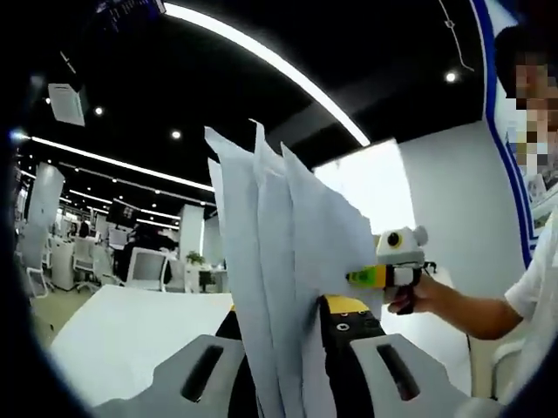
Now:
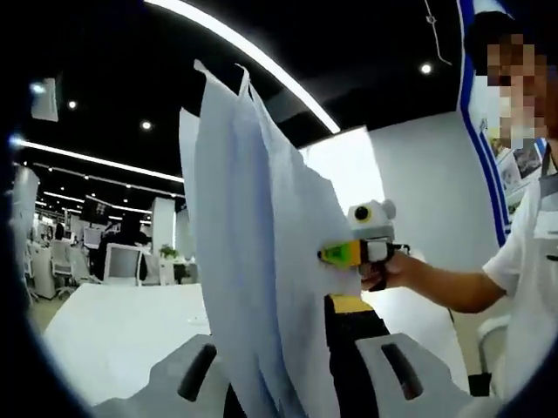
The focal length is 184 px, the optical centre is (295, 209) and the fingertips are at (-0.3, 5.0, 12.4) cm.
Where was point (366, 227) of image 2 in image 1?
[396, 253]
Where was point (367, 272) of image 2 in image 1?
[393, 295]
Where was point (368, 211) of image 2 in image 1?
[399, 237]
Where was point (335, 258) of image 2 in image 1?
[361, 280]
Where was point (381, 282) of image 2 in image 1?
[408, 306]
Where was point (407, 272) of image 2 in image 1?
[433, 298]
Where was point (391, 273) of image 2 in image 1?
[418, 297]
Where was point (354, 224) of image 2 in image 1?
[385, 249]
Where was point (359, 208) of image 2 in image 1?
[392, 234]
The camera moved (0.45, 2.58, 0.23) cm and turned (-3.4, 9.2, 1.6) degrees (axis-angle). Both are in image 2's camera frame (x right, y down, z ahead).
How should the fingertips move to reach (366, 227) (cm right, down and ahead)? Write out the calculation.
In image 1: (396, 253)
Lens distortion: too large to triangulate
Estimated depth ≈ 25.4 cm
Right of the camera ≈ 10.3 cm
Down from the camera ≈ 2.7 cm
Offset = (right, down, depth) − fingertips = (10.3, 2.7, 25.4) − (-0.3, 5.0, 12.4) = (10.6, -2.3, 13.0) cm
Between the fingers? no
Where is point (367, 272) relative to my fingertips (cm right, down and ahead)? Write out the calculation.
In image 1: (393, 295)
Lens distortion: too large to triangulate
Estimated depth ≈ 24.8 cm
Right of the camera ≈ 10.7 cm
Down from the camera ≈ 9.3 cm
Offset = (right, down, depth) − fingertips = (10.7, 9.3, 24.8) − (-0.3, 5.0, 12.4) = (11.0, 4.3, 12.4) cm
Between the fingers? no
